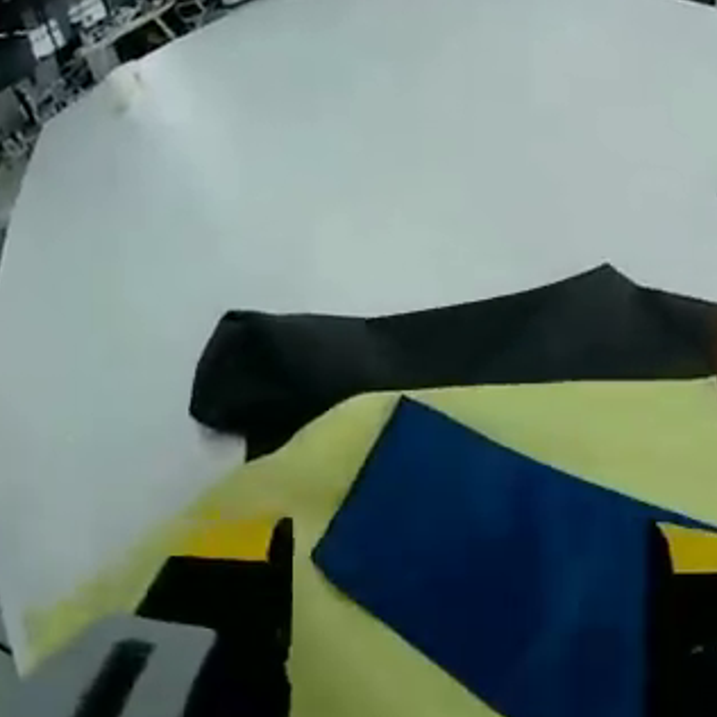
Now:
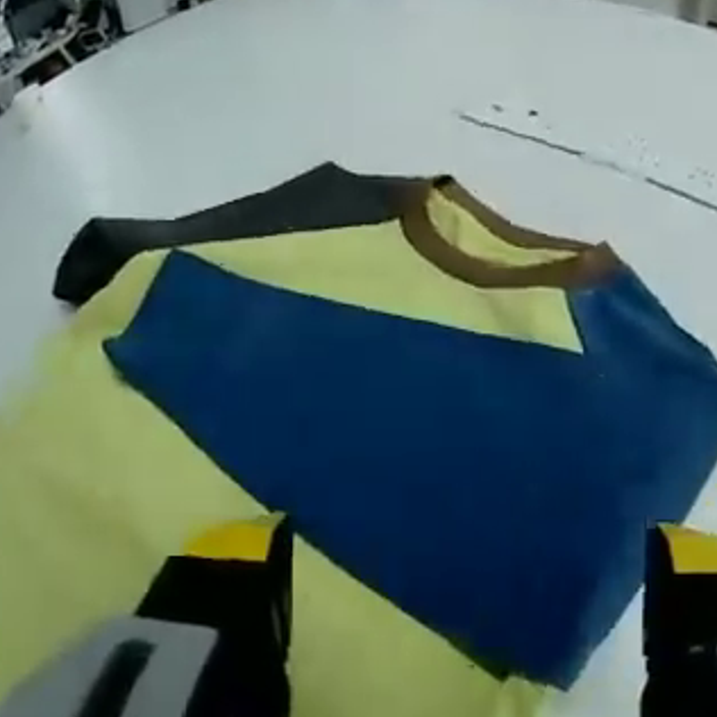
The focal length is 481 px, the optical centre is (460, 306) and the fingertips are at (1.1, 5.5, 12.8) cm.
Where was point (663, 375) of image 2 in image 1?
out of view
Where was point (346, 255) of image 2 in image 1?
[663, 435]
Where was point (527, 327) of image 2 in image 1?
out of view
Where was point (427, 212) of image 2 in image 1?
out of view
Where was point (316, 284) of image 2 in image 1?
[629, 477]
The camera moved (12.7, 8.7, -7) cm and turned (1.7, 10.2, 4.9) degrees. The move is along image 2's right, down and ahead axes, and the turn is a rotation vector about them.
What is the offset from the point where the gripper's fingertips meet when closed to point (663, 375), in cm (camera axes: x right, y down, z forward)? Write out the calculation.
Match in image 1: out of view, so can't triangulate
Depth ≈ 20.7 cm
Right of the camera ≈ 9.4 cm
Down from the camera ≈ 3.2 cm
From the fingertips = (right, down, depth) − fingertips = (9.4, 3.2, 20.7) − (1.1, 5.5, 12.8) = (8.3, -2.3, 7.9) cm
Between the fingers? no
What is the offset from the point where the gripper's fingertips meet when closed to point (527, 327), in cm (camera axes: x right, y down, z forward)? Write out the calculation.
Match in image 1: out of view, so can't triangulate
Depth ≈ 23.3 cm
Right of the camera = (x − centre x) × depth / focal length = (527 − 460) × 23.3 / 481 = 3.2 cm
Down from the camera = (y − centre y) × depth / focal length = (327 − 306) × 23.3 / 481 = 1.0 cm
From the fingertips = (right, down, depth) − fingertips = (3.2, 1.0, 23.3) − (1.1, 5.5, 12.8) = (2.1, -4.5, 10.5) cm
Between the fingers? no
